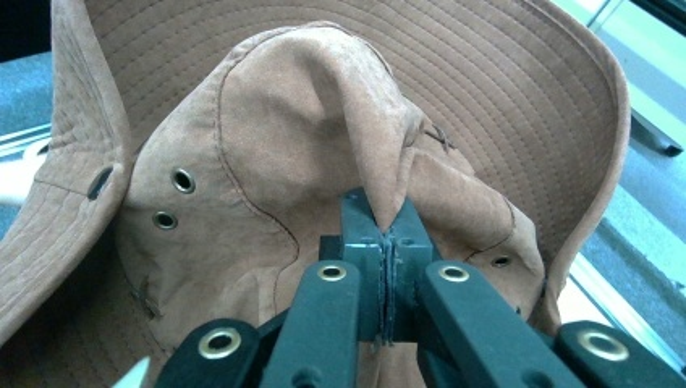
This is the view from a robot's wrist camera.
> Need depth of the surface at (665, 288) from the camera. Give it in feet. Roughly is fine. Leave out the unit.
4
